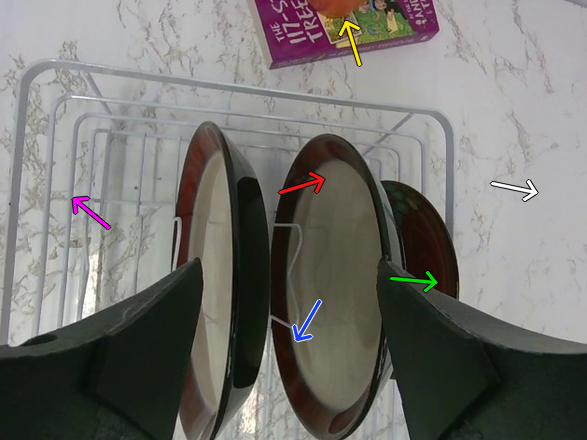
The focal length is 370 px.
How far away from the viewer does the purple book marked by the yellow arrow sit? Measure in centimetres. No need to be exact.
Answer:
About 37 cm.
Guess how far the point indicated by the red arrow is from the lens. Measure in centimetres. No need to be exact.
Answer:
Approximately 27 cm.
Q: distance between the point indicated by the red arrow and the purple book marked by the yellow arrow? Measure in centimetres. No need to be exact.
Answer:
Roughly 20 cm.
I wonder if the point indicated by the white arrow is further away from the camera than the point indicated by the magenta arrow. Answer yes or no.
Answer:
yes
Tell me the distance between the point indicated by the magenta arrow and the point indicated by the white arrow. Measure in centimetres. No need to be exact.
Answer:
I get 51 cm.
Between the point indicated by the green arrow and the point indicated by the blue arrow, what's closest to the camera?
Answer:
Looks like the point indicated by the green arrow.
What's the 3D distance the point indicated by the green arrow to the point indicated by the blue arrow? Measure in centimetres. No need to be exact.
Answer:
12 cm
